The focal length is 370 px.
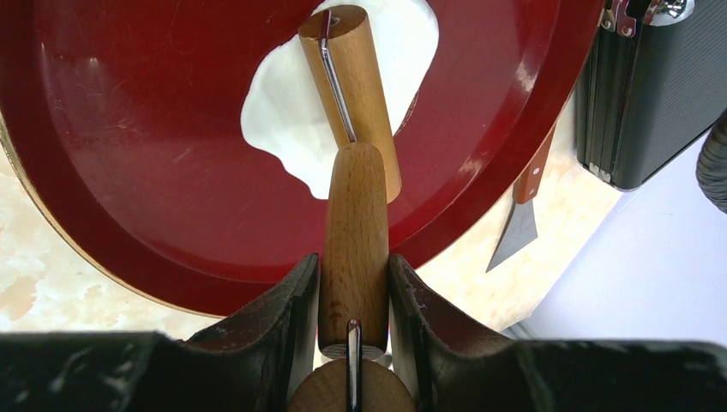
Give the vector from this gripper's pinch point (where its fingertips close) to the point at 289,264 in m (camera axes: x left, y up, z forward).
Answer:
(0.049, -0.019, 0.113)

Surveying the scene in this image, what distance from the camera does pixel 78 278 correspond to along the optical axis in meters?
0.19

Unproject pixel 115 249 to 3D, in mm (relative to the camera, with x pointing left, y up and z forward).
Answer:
(115, -19, 170)

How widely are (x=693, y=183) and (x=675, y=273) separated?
0.13 m

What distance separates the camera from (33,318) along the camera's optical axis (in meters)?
0.19

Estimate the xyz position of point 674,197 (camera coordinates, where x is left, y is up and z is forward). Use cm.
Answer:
(-41.6, 1.4, 49.1)

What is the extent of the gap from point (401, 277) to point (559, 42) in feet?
0.72

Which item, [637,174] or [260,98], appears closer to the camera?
[260,98]

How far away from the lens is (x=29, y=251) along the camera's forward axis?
168 millimetres

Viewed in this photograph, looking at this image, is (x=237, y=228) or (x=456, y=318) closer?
(x=456, y=318)

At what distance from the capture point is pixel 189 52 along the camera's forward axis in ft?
0.49

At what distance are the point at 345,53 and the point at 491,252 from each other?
1.126 ft

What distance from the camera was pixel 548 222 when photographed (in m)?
0.46

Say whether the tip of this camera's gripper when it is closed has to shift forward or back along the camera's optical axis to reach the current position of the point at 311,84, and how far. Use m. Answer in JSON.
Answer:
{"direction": "forward", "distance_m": 0.031}

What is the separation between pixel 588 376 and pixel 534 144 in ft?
0.92

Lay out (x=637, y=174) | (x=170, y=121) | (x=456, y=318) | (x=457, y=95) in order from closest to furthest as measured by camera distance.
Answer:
(x=456, y=318) < (x=170, y=121) < (x=457, y=95) < (x=637, y=174)

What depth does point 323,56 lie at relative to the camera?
0.492 feet

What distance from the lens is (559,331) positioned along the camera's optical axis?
0.68 metres

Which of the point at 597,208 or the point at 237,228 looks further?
the point at 597,208

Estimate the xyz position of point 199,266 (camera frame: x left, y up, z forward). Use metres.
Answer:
(0.098, -0.035, 0.221)

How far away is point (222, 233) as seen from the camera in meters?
0.22

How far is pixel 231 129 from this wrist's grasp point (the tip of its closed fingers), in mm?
89

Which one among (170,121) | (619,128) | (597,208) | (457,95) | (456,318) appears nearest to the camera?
(456,318)

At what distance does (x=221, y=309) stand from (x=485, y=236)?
27.9 cm

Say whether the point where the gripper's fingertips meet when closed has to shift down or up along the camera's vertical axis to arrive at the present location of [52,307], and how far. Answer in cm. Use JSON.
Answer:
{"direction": "down", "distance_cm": 3.2}

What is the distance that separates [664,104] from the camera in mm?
253

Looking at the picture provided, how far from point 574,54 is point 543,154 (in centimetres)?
9.4
